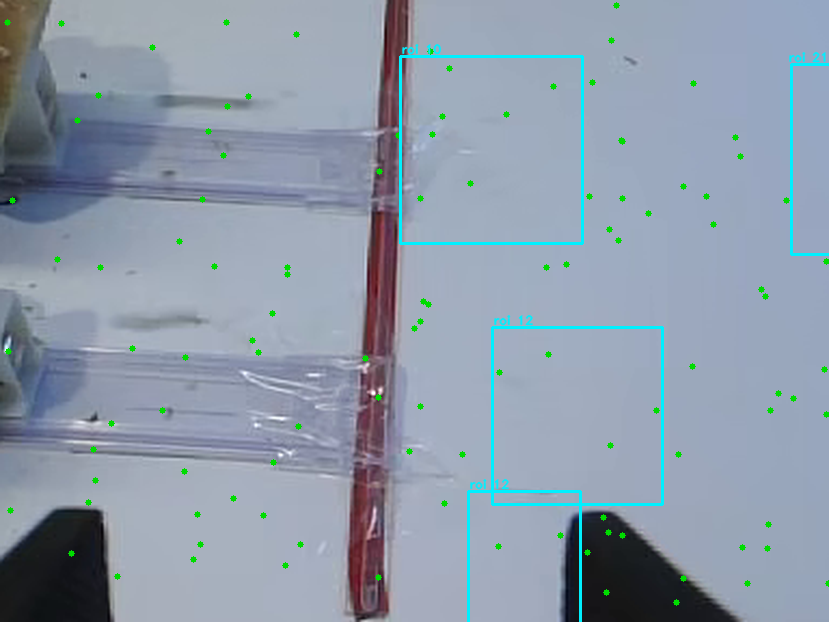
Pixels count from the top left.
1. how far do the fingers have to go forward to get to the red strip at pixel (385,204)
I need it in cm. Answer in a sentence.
Counting only the direction the gripper points, the red strip at pixel (385,204) is ahead of the jaw tips by 28 centimeters.
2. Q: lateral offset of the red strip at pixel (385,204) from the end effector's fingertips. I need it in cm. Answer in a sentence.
Centering the tool tip on the red strip at pixel (385,204) calls for a sideways translation of 2 centimeters to the right.
